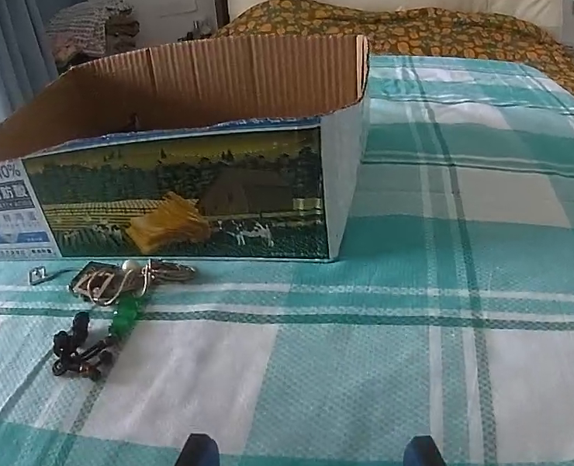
Determine whether the spot at pixel (218, 77) or the spot at pixel (164, 209) is closer to the camera. The spot at pixel (164, 209).
What's the distance from my viewpoint to the spot at pixel (195, 119)? Approximately 18 inches.
Distance from camera: which is greater, the spot at pixel (267, 279) or the spot at pixel (334, 369)? The spot at pixel (267, 279).
how far away is the spot at pixel (554, 91) from the camera in this shot Approximately 22 inches.
